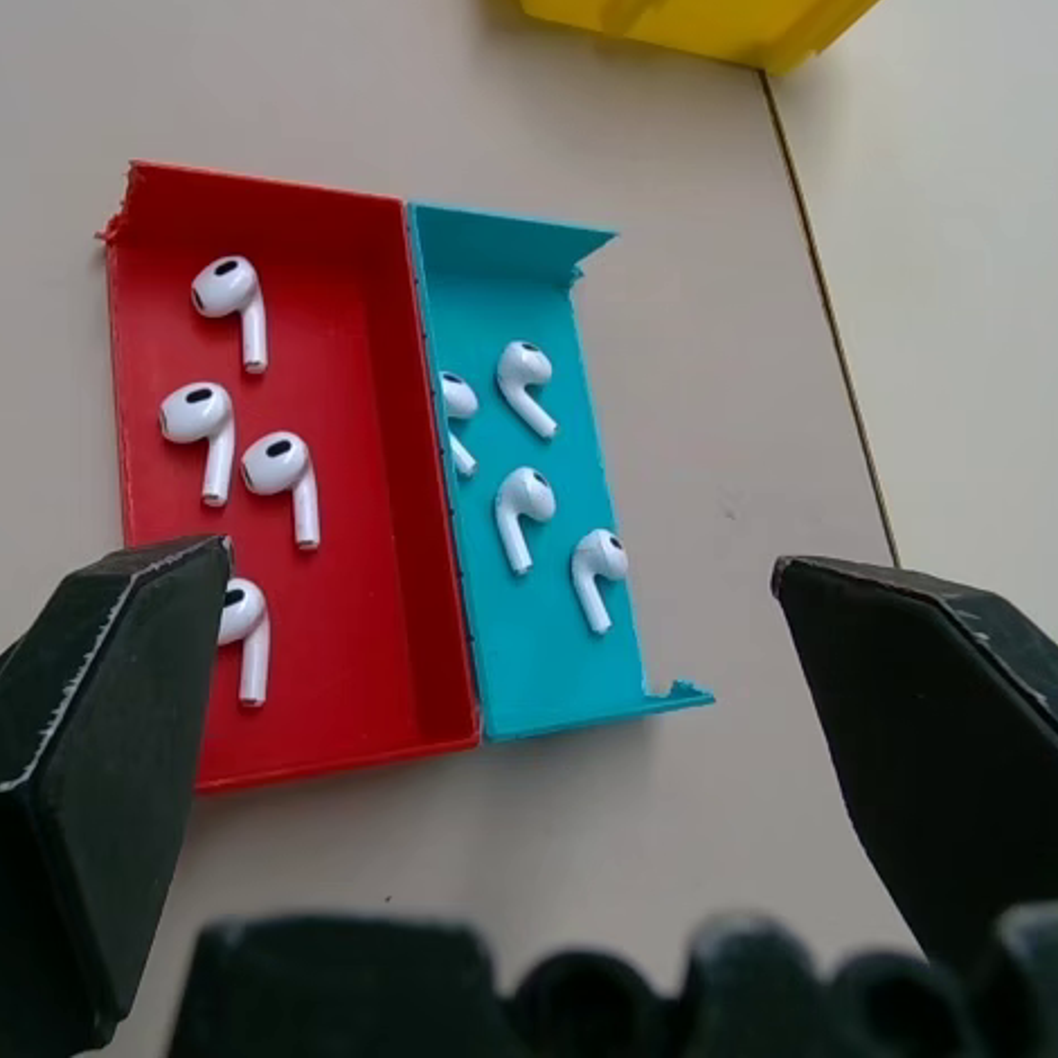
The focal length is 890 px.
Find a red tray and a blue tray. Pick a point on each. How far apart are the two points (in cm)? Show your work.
Red tray: at (368, 687), depth ~ 21.9 cm
Blue tray: at (494, 271), depth ~ 26.7 cm
Difference across the image ~ 12.0 cm
Depth difference = 26.7 - 21.9 = 4.8 cm
Straight-line distance = sqrt(difference across the image**2 + depth difference**2) = sqrt(12.0**2 + 4.8**2) = 12.9 cm
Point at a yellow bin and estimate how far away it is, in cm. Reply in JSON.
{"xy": [768, 23], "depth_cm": 33.0}
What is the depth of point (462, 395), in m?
0.246
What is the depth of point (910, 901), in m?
0.080
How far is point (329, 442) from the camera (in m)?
0.235
